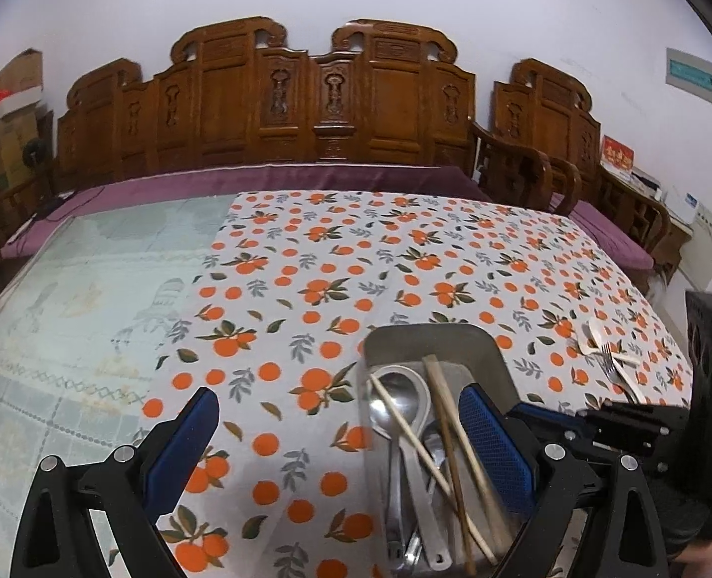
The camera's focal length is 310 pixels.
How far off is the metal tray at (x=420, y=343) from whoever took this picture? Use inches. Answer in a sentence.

The distance between the lens and the metal tray at (x=420, y=343) is 10.8 inches.

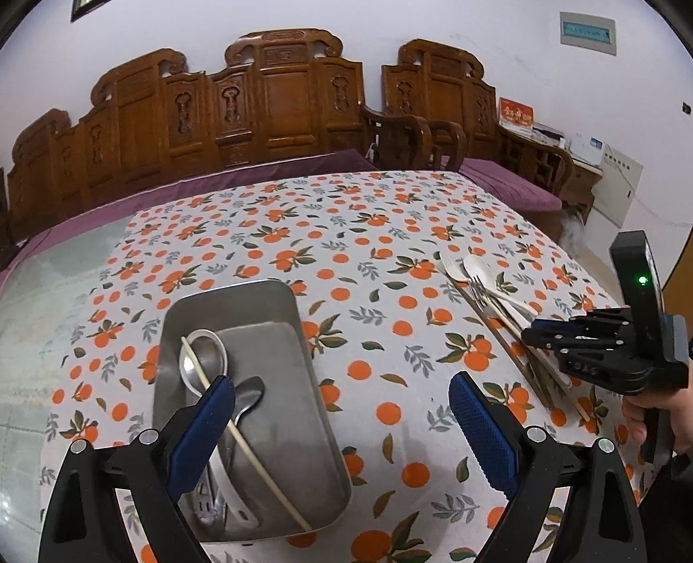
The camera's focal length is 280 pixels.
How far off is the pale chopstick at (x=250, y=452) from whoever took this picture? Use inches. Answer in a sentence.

The distance between the lens and the pale chopstick at (x=250, y=452) is 6.7 inches.

